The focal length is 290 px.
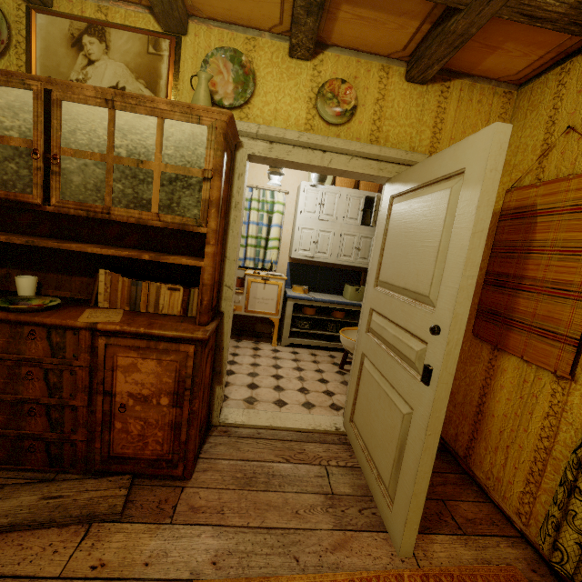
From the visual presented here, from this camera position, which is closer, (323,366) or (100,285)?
(100,285)

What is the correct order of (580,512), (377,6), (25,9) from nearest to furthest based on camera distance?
1. (580,512)
2. (377,6)
3. (25,9)

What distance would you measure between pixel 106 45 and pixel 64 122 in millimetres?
777

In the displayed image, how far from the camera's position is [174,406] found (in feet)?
5.69

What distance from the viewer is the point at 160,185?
1.66 metres

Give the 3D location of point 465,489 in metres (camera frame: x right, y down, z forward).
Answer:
(1.23, 1.40, 2.06)

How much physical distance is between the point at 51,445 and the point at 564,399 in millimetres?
2944

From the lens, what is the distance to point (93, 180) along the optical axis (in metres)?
1.63

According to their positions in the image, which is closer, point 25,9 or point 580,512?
point 580,512

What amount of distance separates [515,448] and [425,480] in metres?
0.89

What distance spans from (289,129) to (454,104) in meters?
1.26

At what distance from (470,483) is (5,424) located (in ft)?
10.0

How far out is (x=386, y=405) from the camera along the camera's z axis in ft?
5.98

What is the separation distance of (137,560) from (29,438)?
3.17ft

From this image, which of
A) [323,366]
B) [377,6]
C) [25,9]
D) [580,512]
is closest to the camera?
[580,512]

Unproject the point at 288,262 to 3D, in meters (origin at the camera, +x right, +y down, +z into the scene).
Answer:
(-0.04, -0.48, 4.86)

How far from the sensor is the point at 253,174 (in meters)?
4.60

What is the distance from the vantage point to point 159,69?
1.96 meters

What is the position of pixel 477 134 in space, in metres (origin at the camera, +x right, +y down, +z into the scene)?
(0.82, -0.69, 1.28)

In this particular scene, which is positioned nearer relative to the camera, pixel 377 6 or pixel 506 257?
pixel 377 6

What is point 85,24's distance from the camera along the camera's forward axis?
1.88 m

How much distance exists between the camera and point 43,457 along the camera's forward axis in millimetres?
1731

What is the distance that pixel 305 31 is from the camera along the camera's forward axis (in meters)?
1.76
